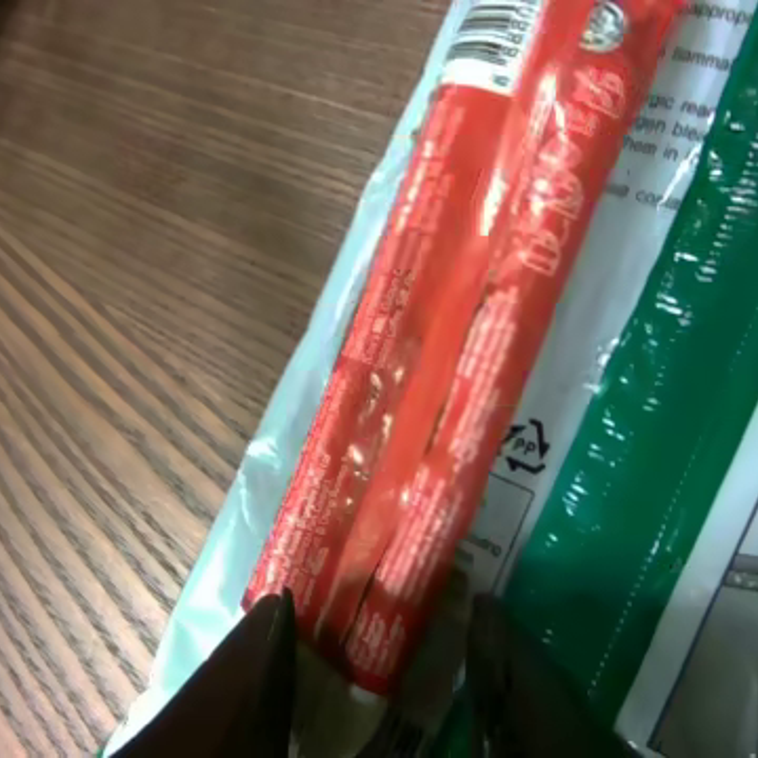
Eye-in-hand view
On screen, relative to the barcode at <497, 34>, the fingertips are lower.
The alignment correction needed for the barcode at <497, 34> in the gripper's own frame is 1.7 cm to the right and 7.5 cm up.
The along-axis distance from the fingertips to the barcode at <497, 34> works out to 3.8 cm.
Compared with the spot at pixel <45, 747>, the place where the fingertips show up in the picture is higher.
